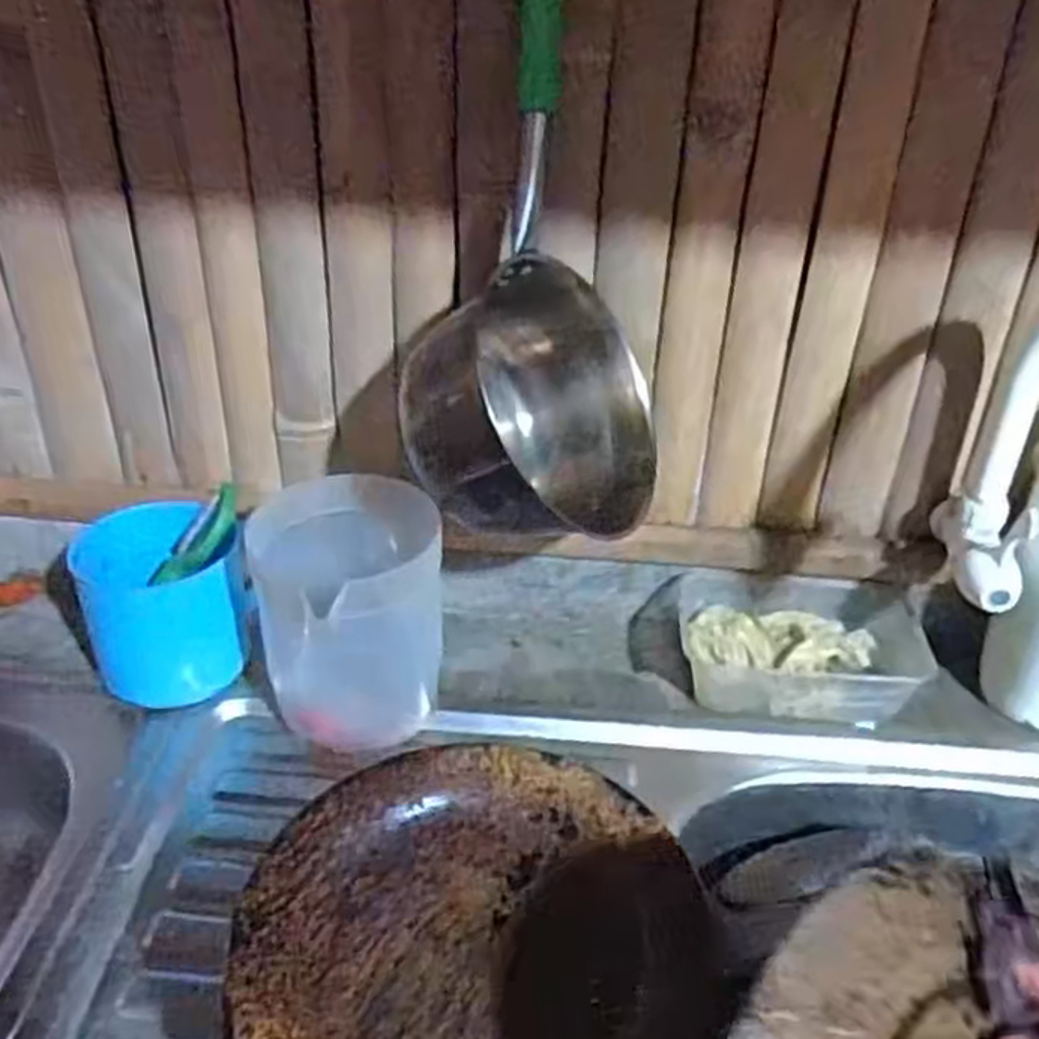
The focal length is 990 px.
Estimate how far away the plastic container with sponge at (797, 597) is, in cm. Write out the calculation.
Endpoints: (680, 639), (937, 662)
True size ~ 19.2 cm
Size in pixels = sqrt((937 - 680)**2 + (662 - 639)**2) = 258 px
Depth = focal length * true size / size in pixels = 990 * 19.2 / 258 = 73.7 cm
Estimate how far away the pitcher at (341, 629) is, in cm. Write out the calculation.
Endpoints: (345, 473), (345, 750)
True size ~ 19.5 cm
Size in pixels = 750 - 473 = 277 px
Depth = focal length * true size / size in pixels = 990 * 19.5 / 277 = 69.7 cm
